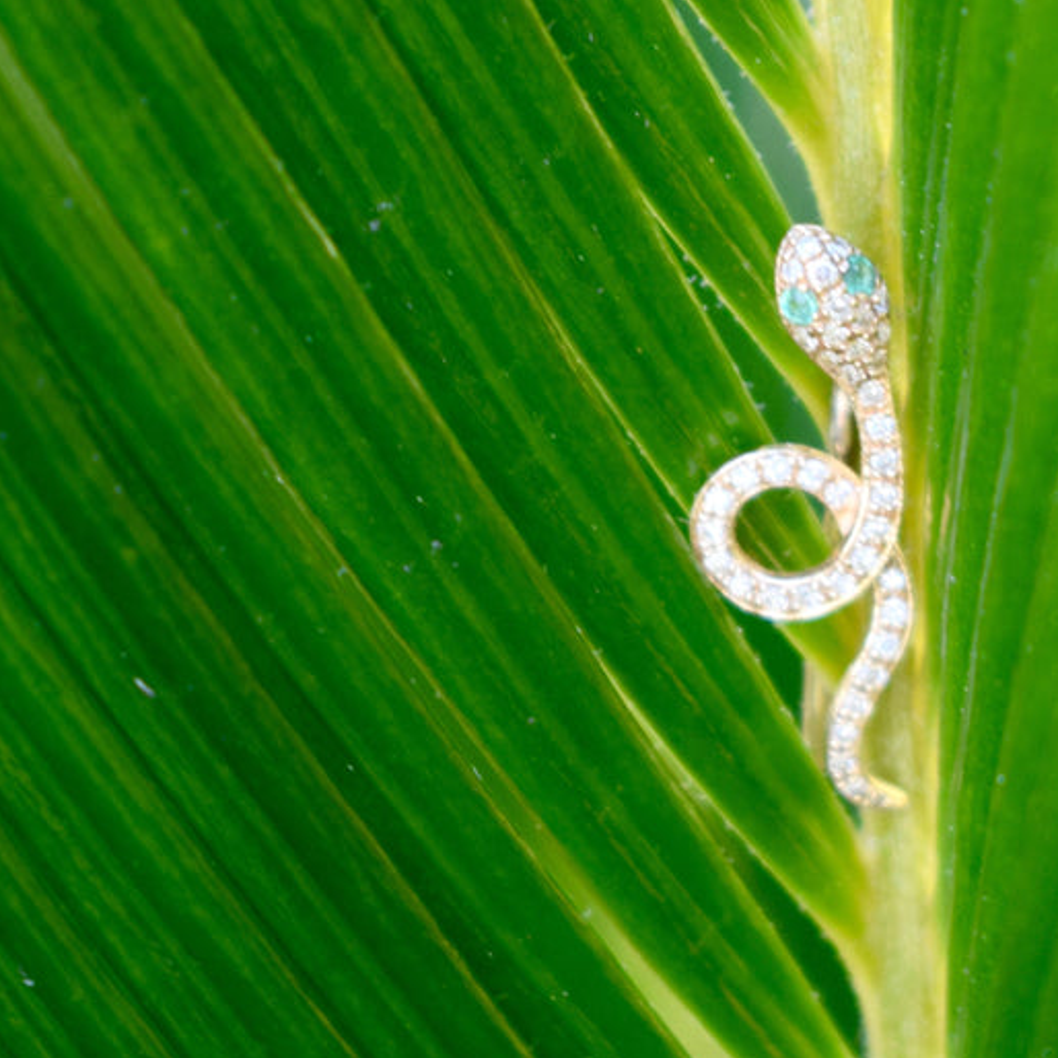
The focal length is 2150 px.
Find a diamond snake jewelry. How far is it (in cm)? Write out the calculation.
Position in the image: (853, 501)
Opposite edges: (820, 229), (842, 795)
Apparent span = sqrt((842 - 820)^2 + (795 - 229)^2) = 566 px
True span: about 2.4 cm
Distance = focal length * true span / apparent span = 2150 * 2.4 / 566 = 9.1 cm
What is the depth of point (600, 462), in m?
0.093
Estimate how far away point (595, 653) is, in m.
0.095
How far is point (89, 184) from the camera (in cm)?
8.9
